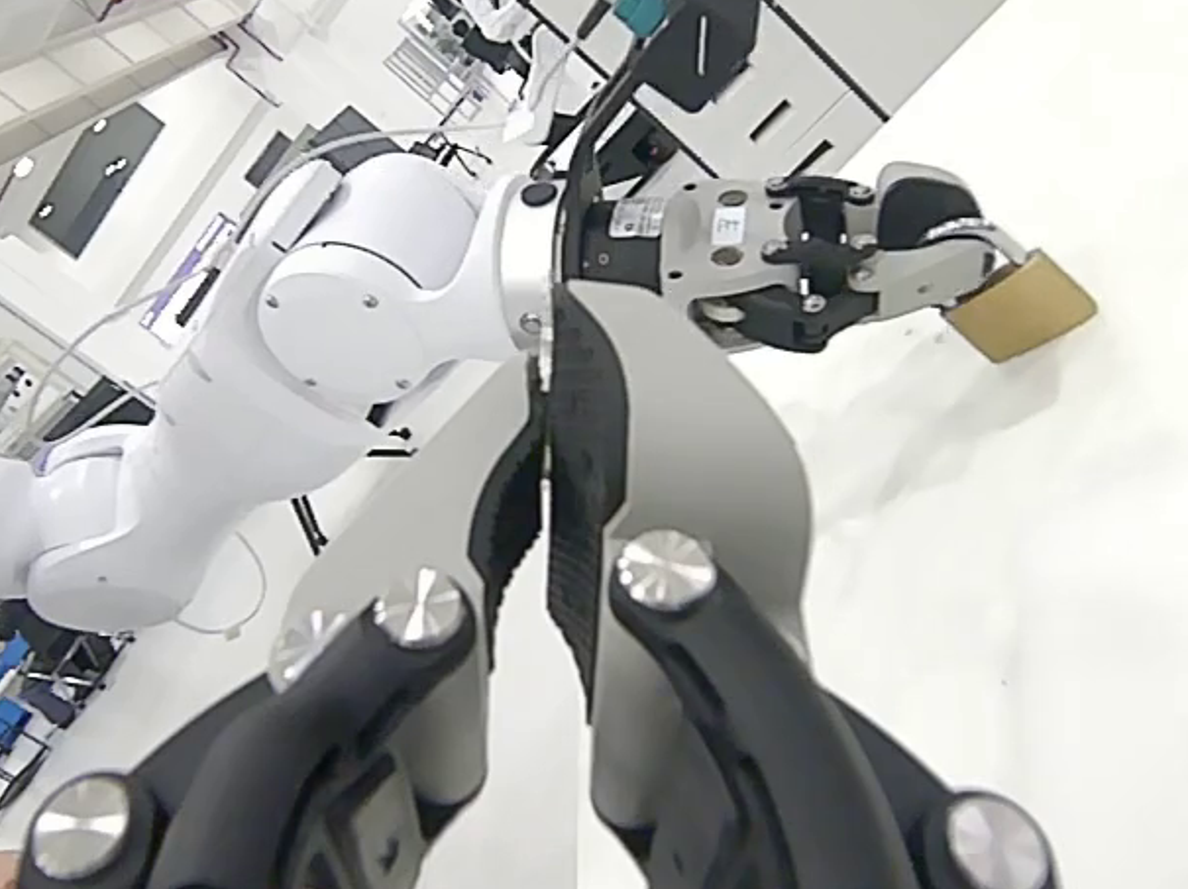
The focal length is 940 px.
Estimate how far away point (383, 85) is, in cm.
617.2
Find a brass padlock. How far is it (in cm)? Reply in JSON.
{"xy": [1024, 309], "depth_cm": 35.6}
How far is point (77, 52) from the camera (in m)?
5.97
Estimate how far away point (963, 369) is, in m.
0.39
